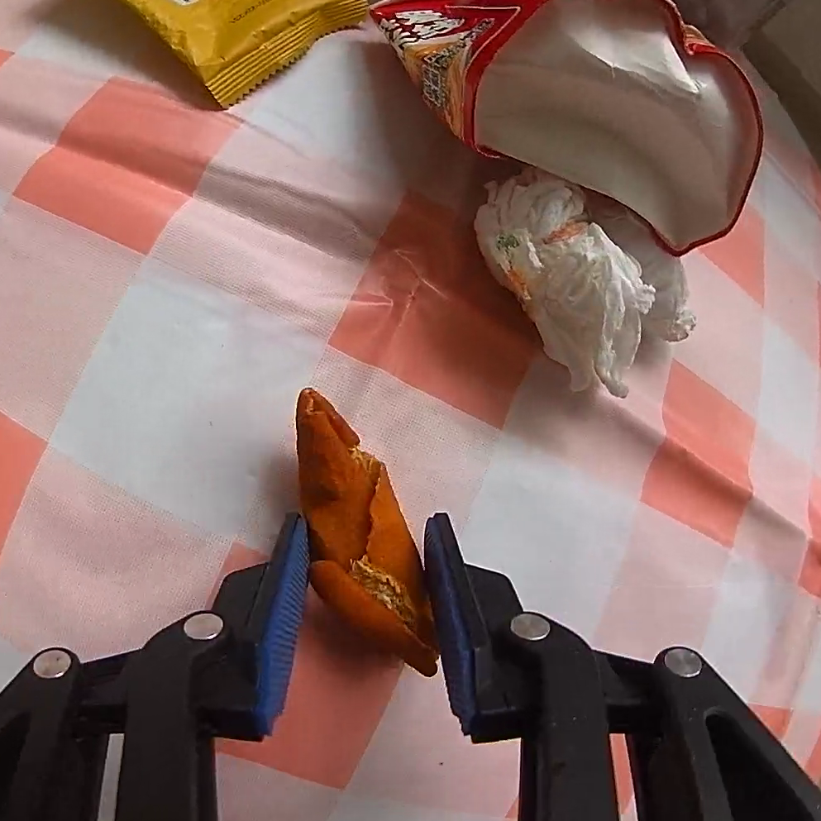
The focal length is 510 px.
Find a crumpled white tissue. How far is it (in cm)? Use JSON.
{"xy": [576, 281], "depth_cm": 11.4}
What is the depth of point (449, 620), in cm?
8.6
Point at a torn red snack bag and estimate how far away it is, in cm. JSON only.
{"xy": [585, 100], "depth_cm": 9.9}
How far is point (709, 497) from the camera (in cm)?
15.1
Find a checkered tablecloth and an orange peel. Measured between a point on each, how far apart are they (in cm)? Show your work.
Checkered tablecloth: pixel (113, 322), depth ≈ 12.1 cm
Orange peel: pixel (357, 530), depth ≈ 11.2 cm
Offset in the image plane ≈ 8.2 cm
Depth offset = 12.1 - 11.2 = 0.9 cm
Total distance = √(offset in the image plane² + depth offset²) = √(8.2² + 0.9²) = 8.2 cm
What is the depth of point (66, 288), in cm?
12.0
